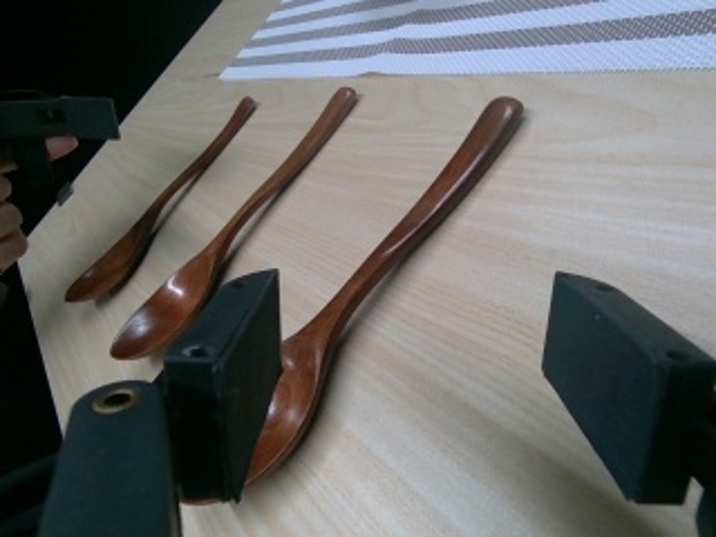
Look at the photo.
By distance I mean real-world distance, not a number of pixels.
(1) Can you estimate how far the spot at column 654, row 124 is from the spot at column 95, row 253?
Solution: Approximately 15 inches
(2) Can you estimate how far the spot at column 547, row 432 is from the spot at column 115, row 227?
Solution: Approximately 15 inches
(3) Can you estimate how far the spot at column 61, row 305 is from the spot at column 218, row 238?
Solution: Approximately 8 inches
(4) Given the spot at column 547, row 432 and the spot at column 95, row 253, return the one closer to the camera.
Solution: The spot at column 547, row 432
